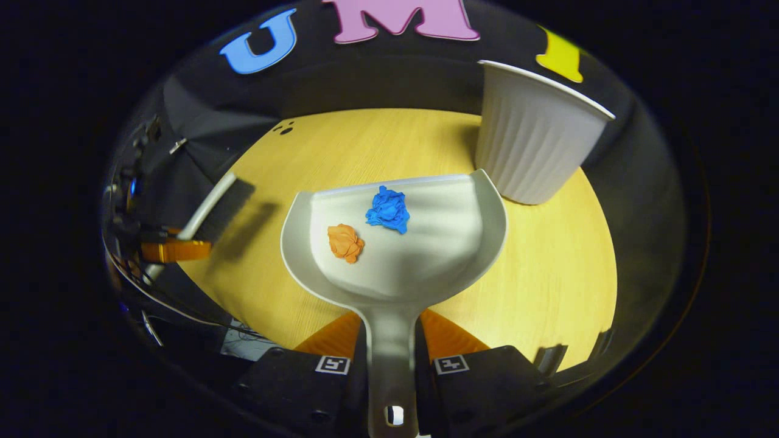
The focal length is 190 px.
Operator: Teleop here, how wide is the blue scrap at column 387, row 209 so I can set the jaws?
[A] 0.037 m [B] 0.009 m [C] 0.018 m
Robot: [A] 0.037 m
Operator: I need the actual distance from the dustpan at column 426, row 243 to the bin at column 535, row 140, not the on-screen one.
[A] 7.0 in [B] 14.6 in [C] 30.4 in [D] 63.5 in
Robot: [A] 7.0 in
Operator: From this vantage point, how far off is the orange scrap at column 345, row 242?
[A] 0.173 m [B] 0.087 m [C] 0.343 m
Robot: [A] 0.173 m
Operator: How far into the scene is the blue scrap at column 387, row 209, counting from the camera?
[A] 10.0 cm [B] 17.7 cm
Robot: [B] 17.7 cm
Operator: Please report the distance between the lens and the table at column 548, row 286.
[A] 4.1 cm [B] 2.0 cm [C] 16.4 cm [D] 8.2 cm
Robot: [C] 16.4 cm
